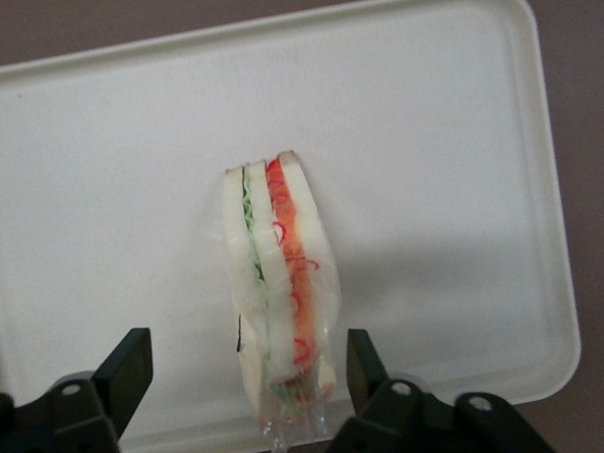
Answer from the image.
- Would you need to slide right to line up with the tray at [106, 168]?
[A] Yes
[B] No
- [B]
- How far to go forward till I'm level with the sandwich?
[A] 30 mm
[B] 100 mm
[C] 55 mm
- [A]
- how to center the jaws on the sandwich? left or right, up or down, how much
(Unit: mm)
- Right by 12 mm, up by 11 mm.
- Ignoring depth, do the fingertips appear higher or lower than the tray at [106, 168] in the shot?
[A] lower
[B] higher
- [A]
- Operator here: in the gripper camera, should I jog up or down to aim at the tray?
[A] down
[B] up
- [B]
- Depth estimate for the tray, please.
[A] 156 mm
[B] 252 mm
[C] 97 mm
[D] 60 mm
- [B]
